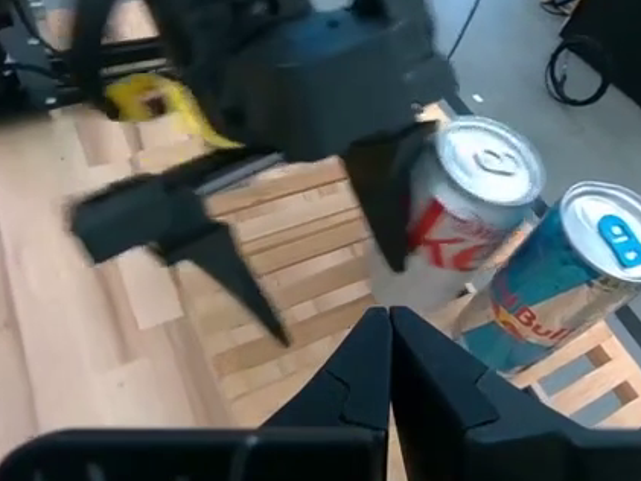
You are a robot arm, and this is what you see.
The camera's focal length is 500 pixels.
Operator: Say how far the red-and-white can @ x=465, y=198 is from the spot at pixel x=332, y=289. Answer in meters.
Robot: 0.127 m
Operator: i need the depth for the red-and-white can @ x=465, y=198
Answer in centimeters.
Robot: 22.1 cm
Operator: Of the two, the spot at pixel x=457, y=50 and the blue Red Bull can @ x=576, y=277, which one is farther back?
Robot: The spot at pixel x=457, y=50
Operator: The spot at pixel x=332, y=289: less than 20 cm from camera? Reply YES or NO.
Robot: NO
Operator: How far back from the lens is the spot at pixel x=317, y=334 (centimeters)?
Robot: 30.5 cm
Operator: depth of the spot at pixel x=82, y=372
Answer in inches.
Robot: 17.2 in
